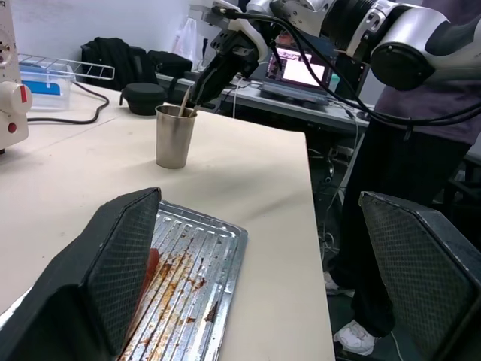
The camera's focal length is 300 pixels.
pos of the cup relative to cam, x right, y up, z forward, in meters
(-0.087, 0.078, 0.410)
